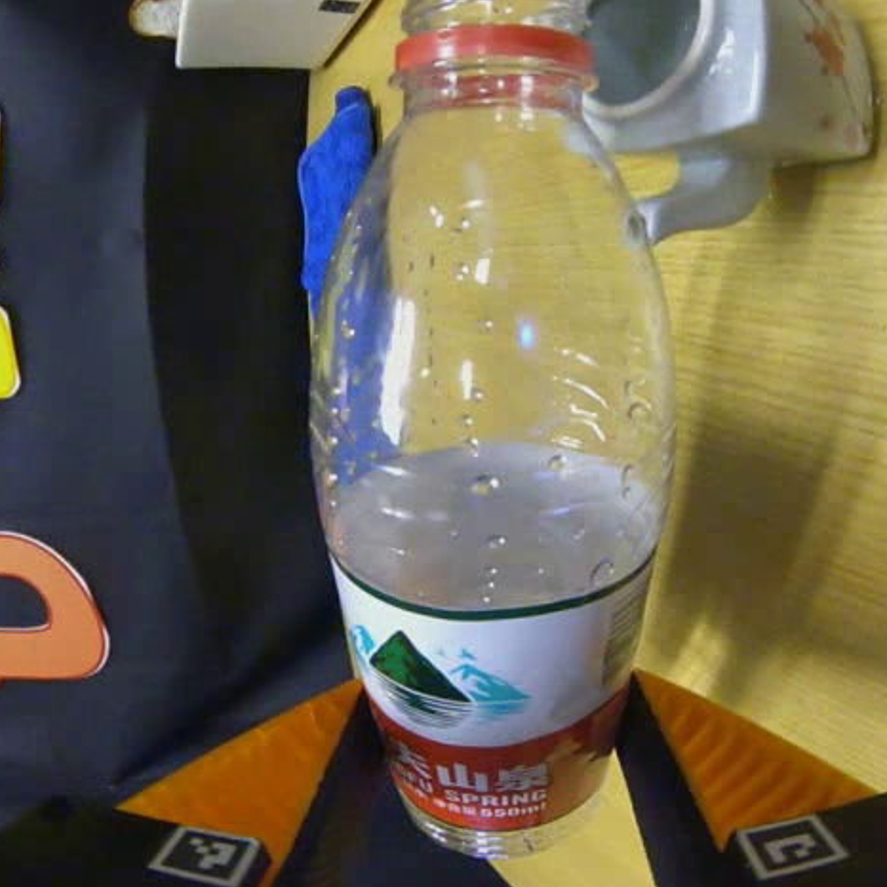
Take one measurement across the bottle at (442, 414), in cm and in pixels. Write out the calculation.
True span ≈ 6.0 cm
Opposite edges: (311, 414), (672, 414)
Span in the image = 672 − 311 = 361 px
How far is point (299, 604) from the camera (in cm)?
72.6
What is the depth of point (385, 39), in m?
0.36
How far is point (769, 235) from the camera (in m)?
0.17
